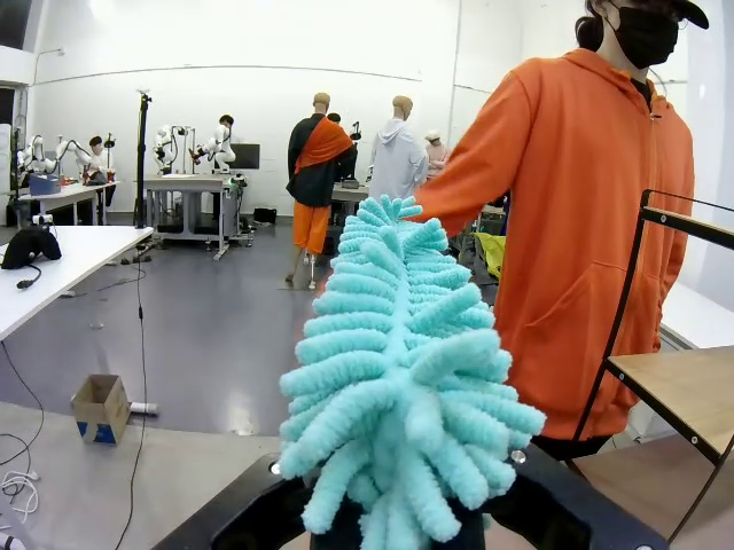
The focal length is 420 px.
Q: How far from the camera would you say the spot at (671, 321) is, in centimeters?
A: 105.4 centimeters
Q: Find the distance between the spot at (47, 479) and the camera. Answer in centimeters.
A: 116.1 centimeters
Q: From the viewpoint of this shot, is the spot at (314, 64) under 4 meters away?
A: no
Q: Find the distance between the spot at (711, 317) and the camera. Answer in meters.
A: 1.107 meters
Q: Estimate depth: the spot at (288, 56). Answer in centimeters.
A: 516.6 centimeters
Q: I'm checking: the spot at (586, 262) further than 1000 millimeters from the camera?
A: no
